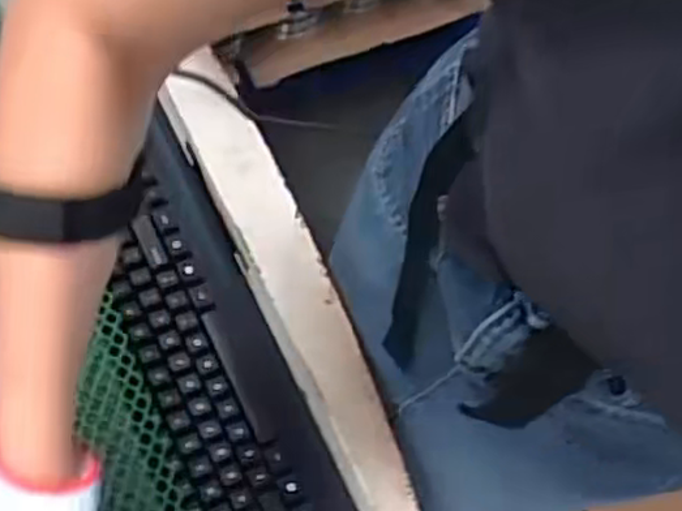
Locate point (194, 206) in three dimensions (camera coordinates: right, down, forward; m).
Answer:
(-0.128, -0.040, 0.758)

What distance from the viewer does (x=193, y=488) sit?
638 mm

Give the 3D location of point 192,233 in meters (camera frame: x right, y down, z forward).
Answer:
(-0.127, -0.017, 0.741)

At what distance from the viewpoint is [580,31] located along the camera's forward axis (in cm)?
25.8

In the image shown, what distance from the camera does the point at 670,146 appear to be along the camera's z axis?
0.253 meters

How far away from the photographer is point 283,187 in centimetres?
77.7

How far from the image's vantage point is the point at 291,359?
0.709 metres

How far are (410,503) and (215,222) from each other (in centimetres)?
28.3

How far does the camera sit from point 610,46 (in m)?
0.253

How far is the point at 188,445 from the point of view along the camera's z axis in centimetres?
65.3

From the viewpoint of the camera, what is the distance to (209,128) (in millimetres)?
775

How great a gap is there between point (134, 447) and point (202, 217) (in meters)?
0.247

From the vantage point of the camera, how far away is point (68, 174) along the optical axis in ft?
1.139

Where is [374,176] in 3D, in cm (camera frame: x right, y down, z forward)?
(2.1, -5.6, 68.9)
